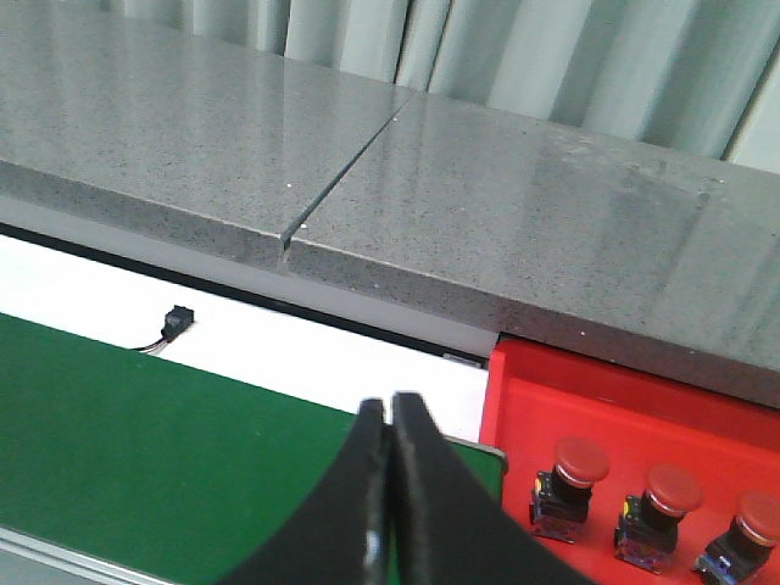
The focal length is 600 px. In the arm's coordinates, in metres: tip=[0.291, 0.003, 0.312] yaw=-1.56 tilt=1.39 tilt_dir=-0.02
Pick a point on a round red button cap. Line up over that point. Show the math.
Round red button cap: pixel (580, 457)
Spot straight below the gripper: below the image
Error right in the image ≈ 0.159 m
Error up in the image ≈ 0.212 m
Image right, in the arm's axes = (cos(yaw), sin(yaw)) = (cos(-1.56), sin(-1.56)) = (0.011, -1.000)
Image up, in the arm's axes = (-sin(yaw), cos(yaw)) = (1.000, 0.011)
Move = error right * image right + error up * image up = 0.159 * (0.011, -1.000) + 0.212 * (1.000, 0.011) = (0.214, -0.157) m
Goal = tip + move = (0.291, 0.003) + (0.214, -0.157) = (0.505, -0.154) m
Distance to move = sqrt(0.214^2 + (-0.157)^2) = 0.265 m
Lined up before the move (within 0.02 m)? 0.265 >= 0.02, so no
